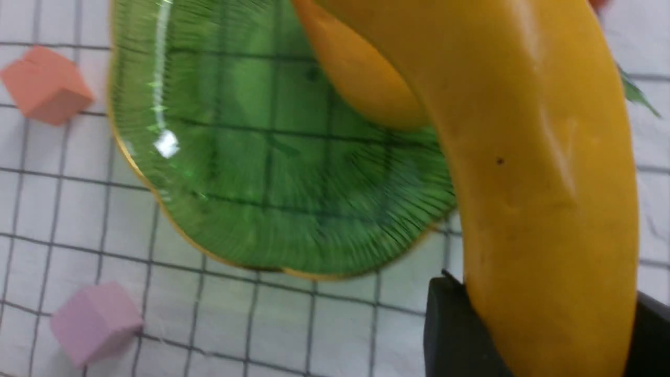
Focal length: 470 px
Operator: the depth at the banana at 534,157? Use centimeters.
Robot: 7.8 centimeters
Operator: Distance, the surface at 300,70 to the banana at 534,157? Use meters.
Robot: 0.243 meters
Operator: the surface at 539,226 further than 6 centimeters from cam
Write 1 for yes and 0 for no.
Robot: 1
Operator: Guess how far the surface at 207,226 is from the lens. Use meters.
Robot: 0.295 meters
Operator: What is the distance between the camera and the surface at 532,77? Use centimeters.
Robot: 7.5 centimeters
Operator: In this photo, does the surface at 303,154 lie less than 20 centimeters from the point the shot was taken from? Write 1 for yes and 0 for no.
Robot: 0
